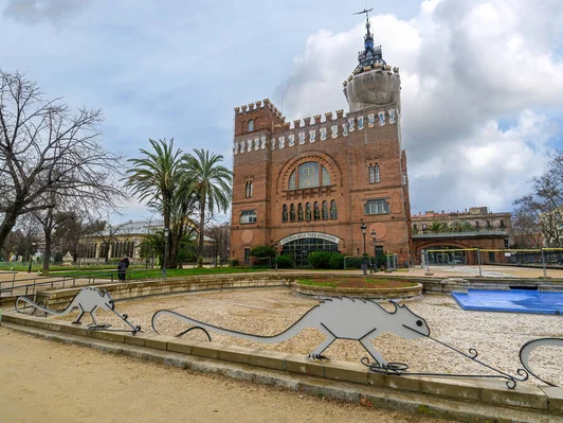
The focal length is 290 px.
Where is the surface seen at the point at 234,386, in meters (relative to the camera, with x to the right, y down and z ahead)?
(-0.65, 2.44, 4.09)

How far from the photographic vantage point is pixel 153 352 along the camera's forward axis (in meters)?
5.18

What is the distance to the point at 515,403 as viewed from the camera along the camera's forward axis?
10.6 ft

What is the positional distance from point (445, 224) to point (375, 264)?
5238 centimetres

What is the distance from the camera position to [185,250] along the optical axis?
37991 millimetres

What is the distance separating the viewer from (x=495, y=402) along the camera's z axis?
329cm

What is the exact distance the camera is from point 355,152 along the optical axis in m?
31.4

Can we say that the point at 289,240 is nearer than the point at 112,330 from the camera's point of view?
No

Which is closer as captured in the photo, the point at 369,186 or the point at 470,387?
the point at 470,387

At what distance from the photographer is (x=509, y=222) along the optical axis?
68.5m

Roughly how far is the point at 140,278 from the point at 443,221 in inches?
3019

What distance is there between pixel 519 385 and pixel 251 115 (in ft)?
124

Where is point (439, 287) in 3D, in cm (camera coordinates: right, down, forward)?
(808, 389, 1481)

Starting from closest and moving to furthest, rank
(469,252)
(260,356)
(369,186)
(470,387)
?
(470,387), (260,356), (369,186), (469,252)

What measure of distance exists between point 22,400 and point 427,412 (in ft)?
16.0

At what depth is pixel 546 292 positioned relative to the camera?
13.5 meters

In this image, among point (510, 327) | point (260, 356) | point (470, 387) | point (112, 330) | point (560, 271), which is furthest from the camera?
point (560, 271)

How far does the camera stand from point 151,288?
13.8 m

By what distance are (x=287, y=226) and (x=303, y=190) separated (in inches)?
181

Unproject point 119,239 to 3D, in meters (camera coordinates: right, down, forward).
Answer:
(-40.82, 6.91, 73.98)

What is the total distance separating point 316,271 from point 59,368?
70.4 feet

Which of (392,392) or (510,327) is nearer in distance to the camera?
(392,392)

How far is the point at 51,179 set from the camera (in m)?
12.7
